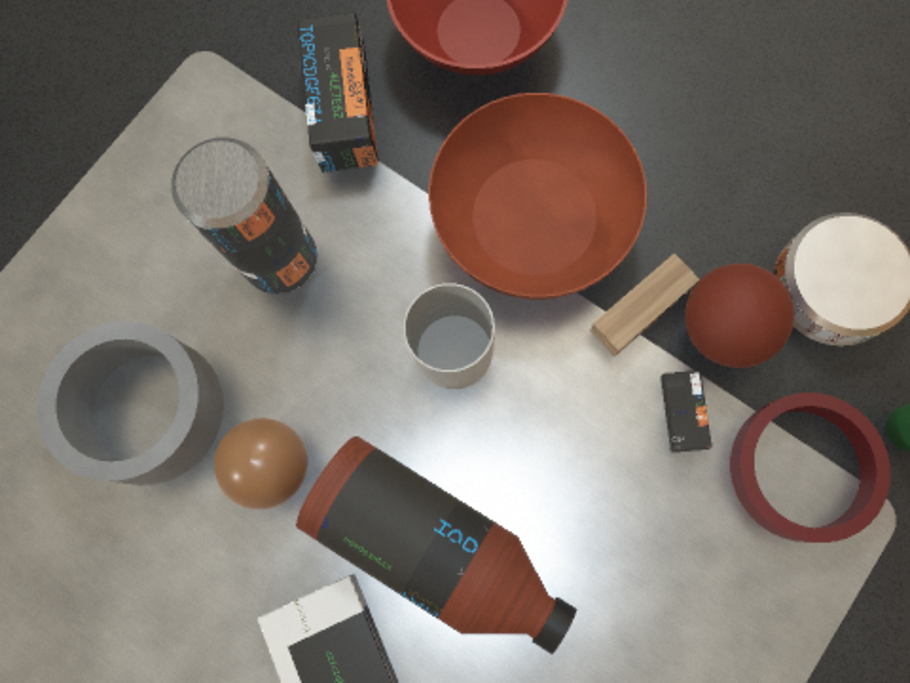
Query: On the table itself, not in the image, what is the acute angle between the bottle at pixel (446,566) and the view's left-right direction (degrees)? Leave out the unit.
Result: 32
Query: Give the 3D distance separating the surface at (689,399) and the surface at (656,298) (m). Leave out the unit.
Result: 0.069
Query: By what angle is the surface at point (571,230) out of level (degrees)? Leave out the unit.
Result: 0
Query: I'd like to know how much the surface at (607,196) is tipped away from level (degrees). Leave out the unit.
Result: 42
